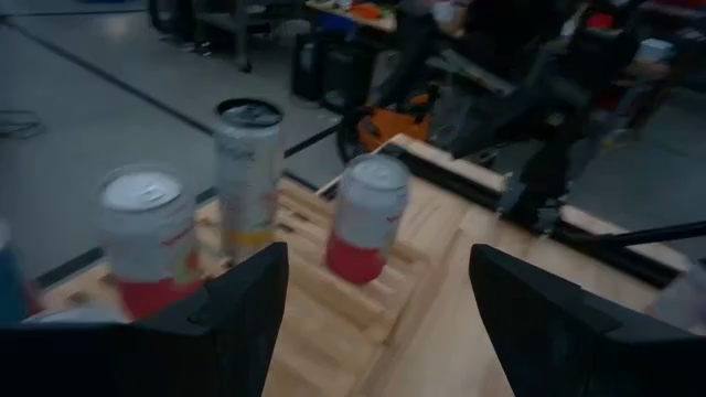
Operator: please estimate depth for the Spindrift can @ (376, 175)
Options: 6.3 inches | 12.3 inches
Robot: 12.3 inches
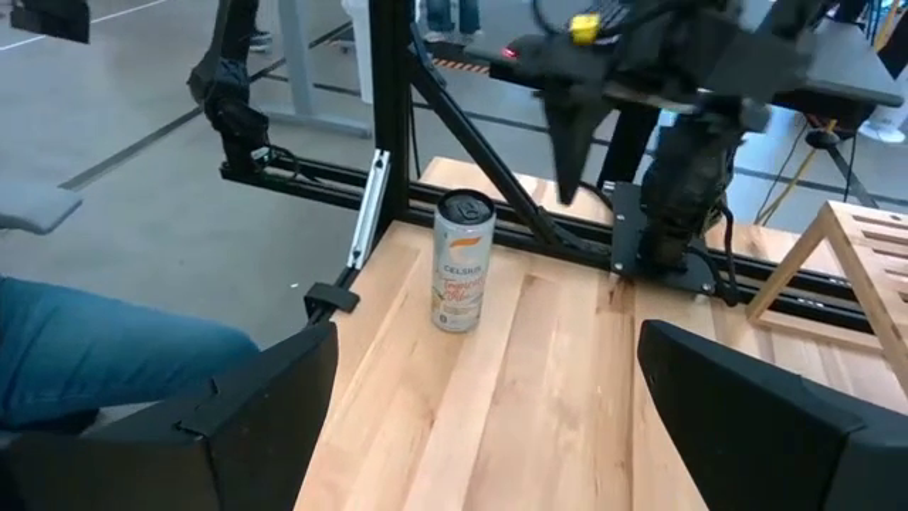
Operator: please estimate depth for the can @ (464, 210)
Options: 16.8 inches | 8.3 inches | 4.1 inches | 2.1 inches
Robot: 16.8 inches
